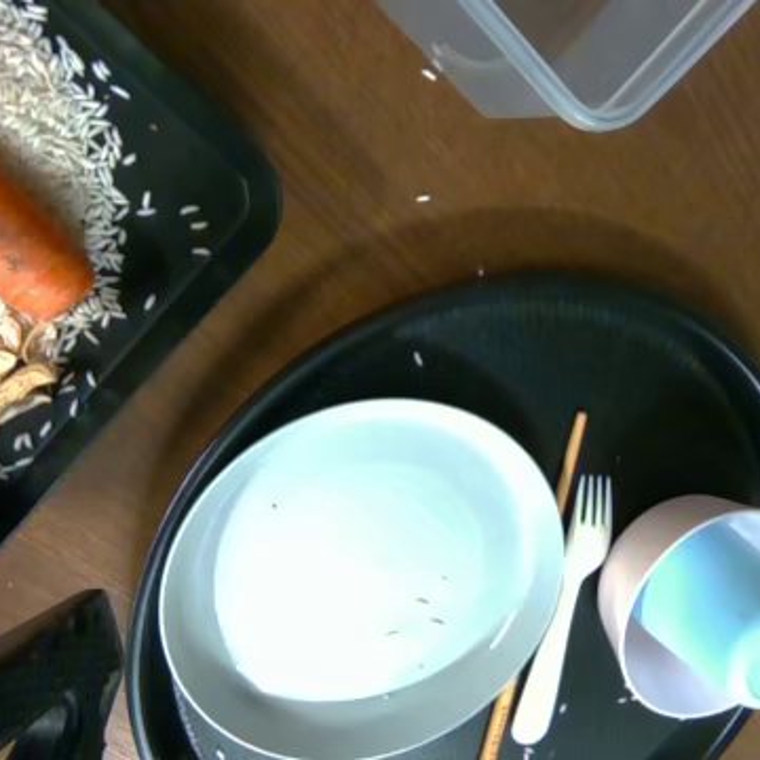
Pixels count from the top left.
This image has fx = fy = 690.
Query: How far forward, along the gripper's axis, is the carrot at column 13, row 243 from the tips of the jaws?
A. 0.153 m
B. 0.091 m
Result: A
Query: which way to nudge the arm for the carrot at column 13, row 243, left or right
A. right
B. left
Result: B
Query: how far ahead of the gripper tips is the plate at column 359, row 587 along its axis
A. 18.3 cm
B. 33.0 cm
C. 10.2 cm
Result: A
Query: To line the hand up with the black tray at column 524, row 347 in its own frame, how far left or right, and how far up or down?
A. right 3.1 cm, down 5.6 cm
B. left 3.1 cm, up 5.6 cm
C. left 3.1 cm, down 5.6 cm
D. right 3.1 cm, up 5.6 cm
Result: A
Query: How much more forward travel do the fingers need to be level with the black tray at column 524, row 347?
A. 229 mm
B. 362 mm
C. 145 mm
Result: A
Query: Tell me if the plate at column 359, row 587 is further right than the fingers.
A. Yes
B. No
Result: B
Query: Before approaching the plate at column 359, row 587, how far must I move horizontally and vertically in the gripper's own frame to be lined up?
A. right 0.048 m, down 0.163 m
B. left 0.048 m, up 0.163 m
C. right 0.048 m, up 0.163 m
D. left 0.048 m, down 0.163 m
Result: D
